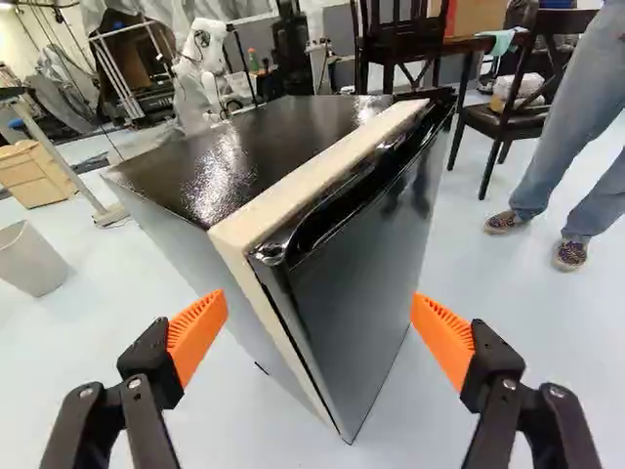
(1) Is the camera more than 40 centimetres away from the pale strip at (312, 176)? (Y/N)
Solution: N
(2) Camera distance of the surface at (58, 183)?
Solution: approximately 238.1 centimetres
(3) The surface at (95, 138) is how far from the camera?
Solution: approximately 483.0 centimetres
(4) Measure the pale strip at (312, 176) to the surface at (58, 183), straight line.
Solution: approximately 356.3 centimetres
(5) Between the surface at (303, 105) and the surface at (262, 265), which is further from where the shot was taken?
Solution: the surface at (303, 105)
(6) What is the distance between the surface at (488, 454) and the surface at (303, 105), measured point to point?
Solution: approximately 59.4 centimetres
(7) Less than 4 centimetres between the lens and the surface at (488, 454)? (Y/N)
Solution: N
